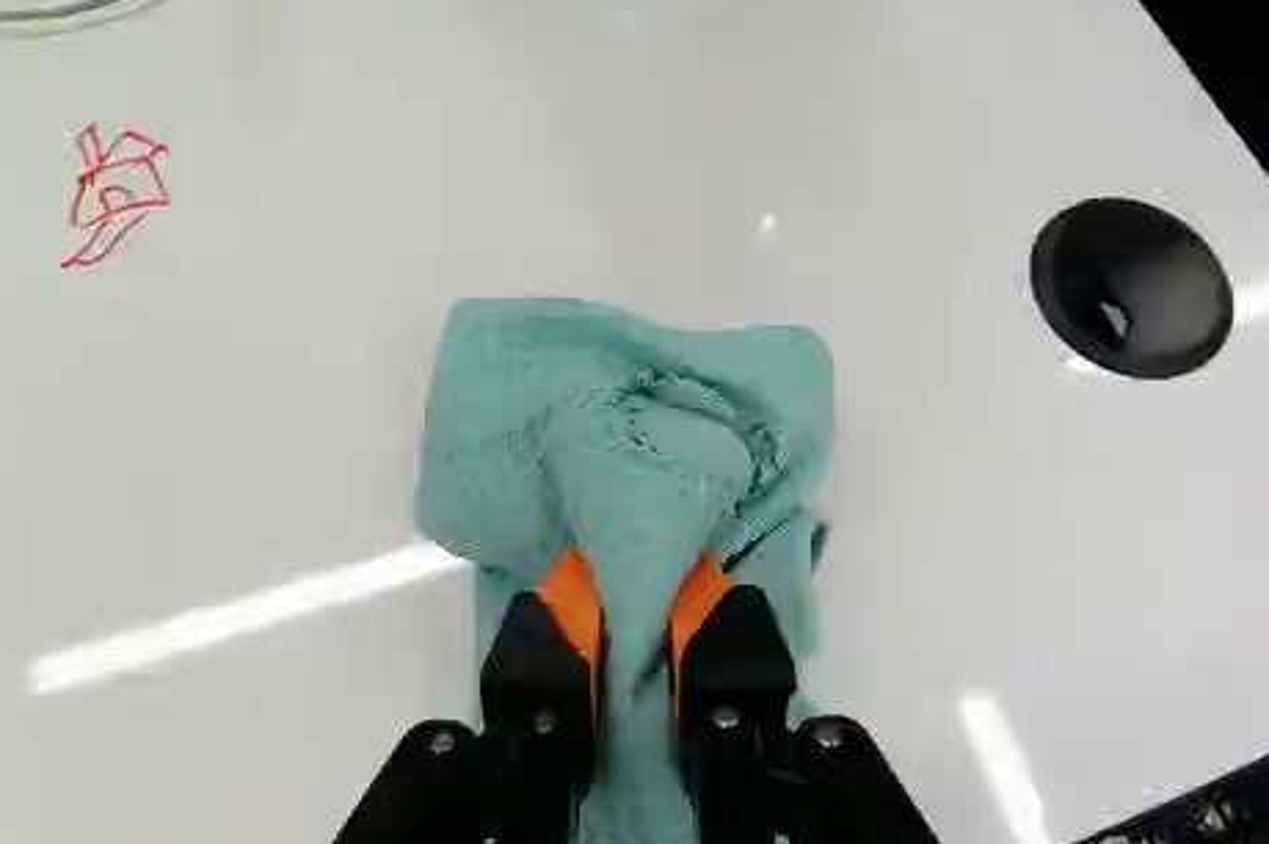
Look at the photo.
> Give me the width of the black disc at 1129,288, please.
Approx. 0.091 m
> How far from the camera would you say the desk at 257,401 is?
Approx. 0.269 m
